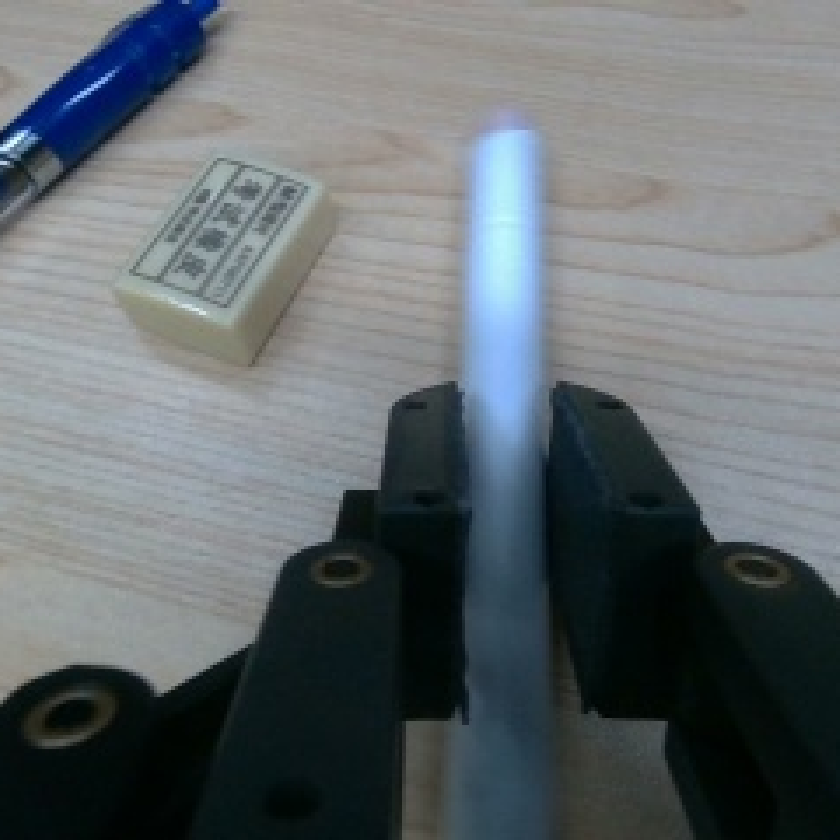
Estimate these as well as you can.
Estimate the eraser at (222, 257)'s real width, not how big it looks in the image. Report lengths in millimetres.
Roughly 23 mm.
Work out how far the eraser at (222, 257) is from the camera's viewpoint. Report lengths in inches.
Roughly 5 in from the viewpoint.
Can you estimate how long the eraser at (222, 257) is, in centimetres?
Around 3 cm, longest side.
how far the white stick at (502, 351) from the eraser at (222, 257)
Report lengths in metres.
Looks like 0.05 m.
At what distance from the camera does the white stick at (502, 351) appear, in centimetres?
Estimated at 10 cm.
